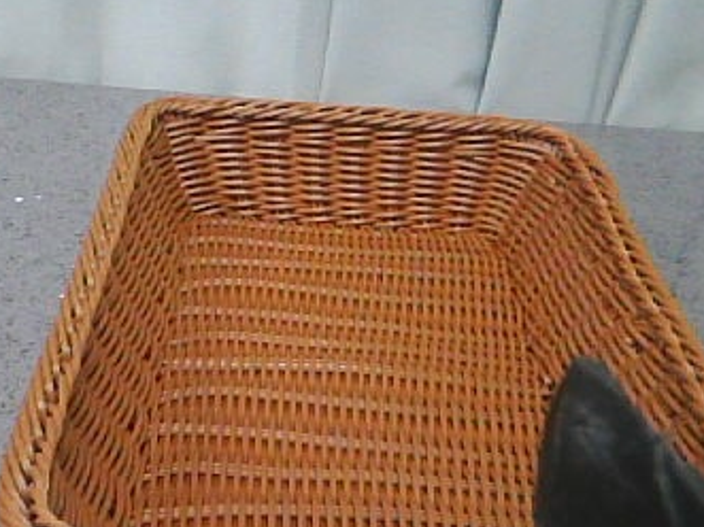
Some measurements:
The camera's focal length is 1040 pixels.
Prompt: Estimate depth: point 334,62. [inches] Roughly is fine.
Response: Point 334,62 sits about 29 inches away.

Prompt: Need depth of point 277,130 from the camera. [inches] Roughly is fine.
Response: Close to 22 inches.

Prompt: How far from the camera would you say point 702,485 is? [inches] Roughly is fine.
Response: Close to 3 inches.

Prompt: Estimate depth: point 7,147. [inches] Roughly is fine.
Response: Approximately 25 inches.

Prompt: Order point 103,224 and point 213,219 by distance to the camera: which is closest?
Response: Going with point 103,224.

